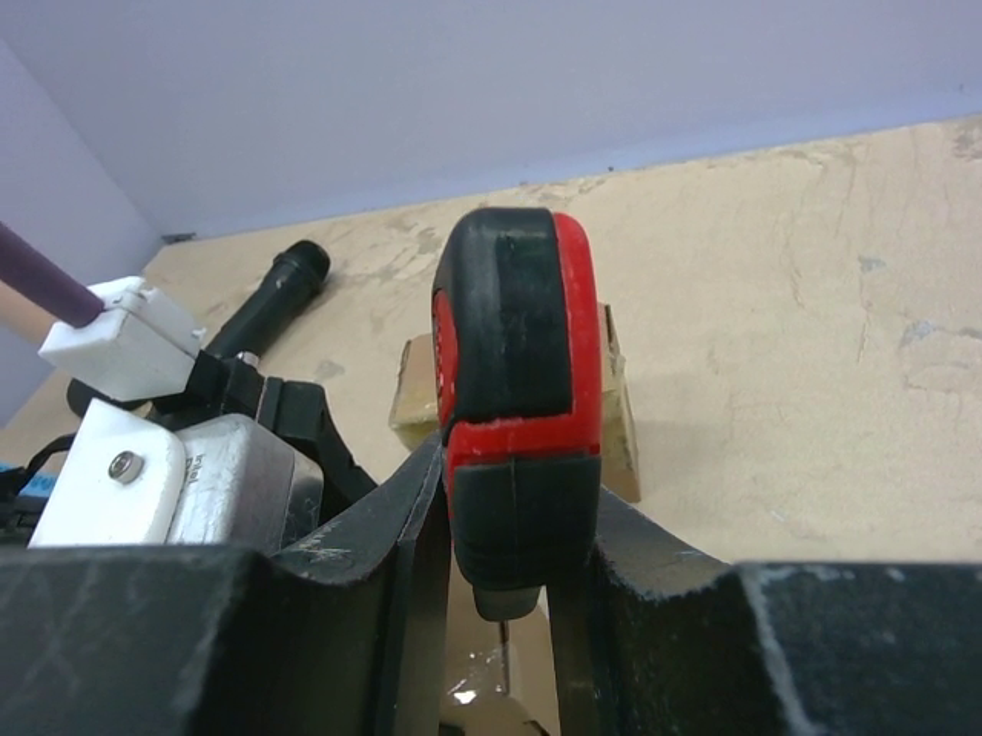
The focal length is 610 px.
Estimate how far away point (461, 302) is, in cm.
6.9
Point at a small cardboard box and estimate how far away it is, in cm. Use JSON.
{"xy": [415, 405], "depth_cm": 29.7}
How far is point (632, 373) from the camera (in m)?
0.409
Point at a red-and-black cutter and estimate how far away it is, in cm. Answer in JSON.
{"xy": [516, 328], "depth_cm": 6.7}
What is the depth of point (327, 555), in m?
0.076
